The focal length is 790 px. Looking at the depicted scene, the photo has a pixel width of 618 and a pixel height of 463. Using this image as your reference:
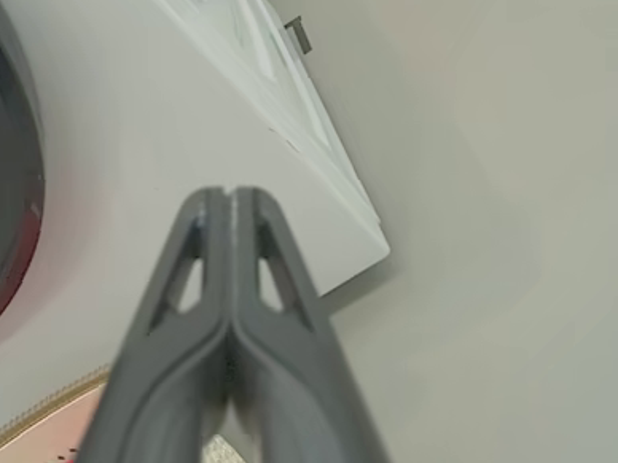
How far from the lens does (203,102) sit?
1.565ft

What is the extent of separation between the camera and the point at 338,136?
77.3cm

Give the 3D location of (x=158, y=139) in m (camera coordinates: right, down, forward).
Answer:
(-0.095, -0.058, 0.486)

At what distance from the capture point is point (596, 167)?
1.994 ft

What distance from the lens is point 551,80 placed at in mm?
678

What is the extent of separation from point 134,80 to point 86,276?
163mm

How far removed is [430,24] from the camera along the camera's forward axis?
798 millimetres

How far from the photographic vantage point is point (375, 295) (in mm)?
640

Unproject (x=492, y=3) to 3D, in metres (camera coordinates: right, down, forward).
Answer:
(0.177, -0.221, 0.769)

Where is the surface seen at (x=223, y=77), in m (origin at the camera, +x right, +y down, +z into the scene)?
(-0.052, -0.094, 0.470)

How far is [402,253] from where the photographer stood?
25.59 inches

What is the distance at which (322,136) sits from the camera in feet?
2.083

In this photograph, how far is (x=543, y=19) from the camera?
28.38 inches
